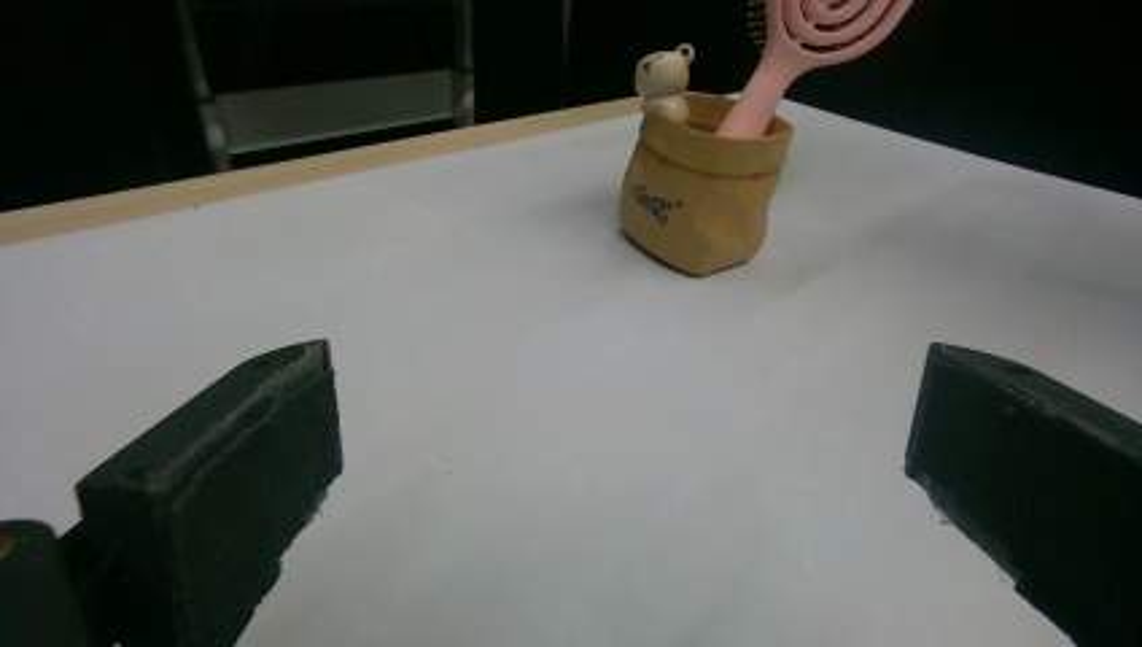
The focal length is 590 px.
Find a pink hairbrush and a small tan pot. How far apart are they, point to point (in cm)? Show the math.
Pink hairbrush: at (822, 33), depth ≈ 27.7 cm
Small tan pot: at (698, 181), depth ≈ 28.8 cm
Difference across the image ≈ 8.9 cm
Depth difference = 28.8 - 27.7 = 1.1 cm
Distance = √(difference across the image² + depth difference²) = √(8.9² + 1.1²) = 9.0 cm
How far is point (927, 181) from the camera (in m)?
0.482
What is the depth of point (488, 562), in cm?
17.7
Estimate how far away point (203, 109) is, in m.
1.403
